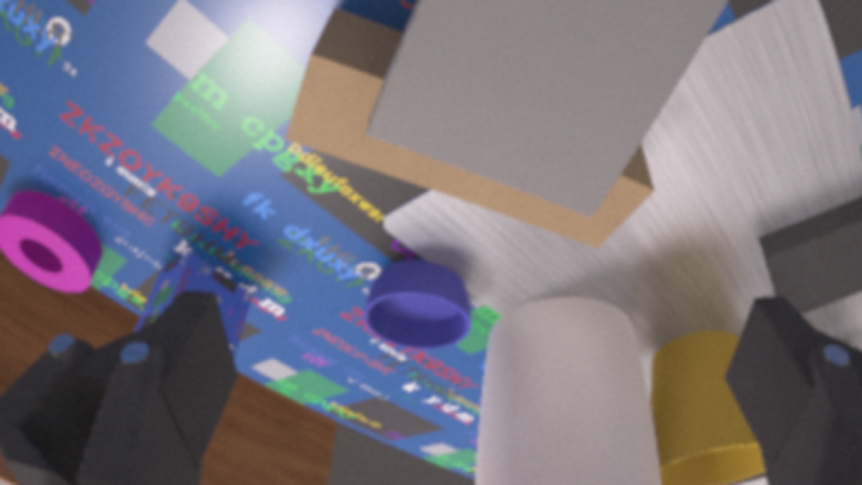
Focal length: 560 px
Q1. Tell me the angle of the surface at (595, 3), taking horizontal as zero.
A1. 15 deg

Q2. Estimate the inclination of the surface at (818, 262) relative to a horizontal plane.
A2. 0 deg

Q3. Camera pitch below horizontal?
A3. 40 deg

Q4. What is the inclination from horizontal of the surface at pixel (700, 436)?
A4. 81 deg

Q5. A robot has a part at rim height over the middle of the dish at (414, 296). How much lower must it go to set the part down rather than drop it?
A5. 0.016 m

